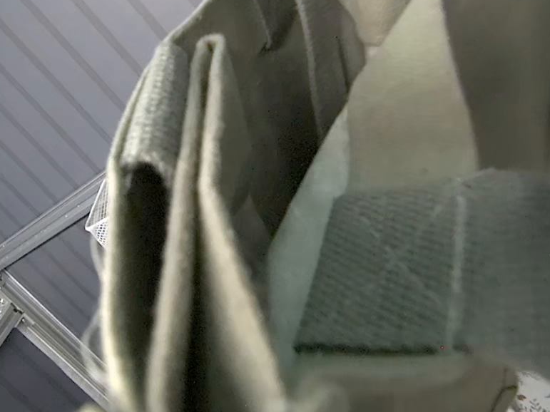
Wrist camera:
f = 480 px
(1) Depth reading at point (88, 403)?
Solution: It's about 38.0 inches away.
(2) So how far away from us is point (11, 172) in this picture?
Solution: The camera is 26.9 inches from point (11, 172).
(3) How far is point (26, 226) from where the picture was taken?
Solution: 29.5 inches from the camera.
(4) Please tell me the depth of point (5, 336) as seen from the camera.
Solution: Close to 33.4 inches.
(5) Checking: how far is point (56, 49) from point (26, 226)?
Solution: About 13.0 inches apart.
